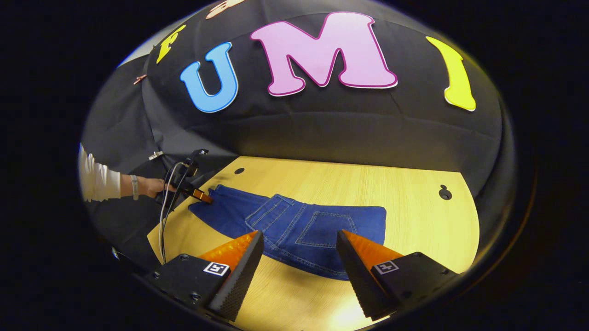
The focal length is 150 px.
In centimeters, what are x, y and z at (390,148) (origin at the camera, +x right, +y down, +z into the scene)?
(31.8, -7.9, 41.6)

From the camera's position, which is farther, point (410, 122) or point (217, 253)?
point (410, 122)

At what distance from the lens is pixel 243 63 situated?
0.354m

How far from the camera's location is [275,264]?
0.266m

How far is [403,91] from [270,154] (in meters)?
0.594

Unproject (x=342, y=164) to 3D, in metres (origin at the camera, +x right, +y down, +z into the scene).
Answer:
(0.184, -0.021, 0.560)

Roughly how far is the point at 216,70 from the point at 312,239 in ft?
2.312

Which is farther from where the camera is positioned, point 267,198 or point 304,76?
point 267,198

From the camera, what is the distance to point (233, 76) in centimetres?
39.5

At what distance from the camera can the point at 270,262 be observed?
0.886ft

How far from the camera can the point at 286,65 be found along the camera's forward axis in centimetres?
32.9

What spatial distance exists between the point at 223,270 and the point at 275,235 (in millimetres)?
286

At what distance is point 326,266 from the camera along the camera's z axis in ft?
0.772

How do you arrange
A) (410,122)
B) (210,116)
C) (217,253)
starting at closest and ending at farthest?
(217,253)
(410,122)
(210,116)

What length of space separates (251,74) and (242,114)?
0.634 ft

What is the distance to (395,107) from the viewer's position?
0.999ft

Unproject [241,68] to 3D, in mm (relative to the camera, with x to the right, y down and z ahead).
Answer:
(-187, -395, 369)

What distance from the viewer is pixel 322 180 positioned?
506mm

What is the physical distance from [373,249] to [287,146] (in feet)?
1.780

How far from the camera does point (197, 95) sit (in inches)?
19.58

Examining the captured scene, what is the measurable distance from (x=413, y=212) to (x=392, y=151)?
0.792 feet

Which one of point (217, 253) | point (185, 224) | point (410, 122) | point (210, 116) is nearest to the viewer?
point (217, 253)
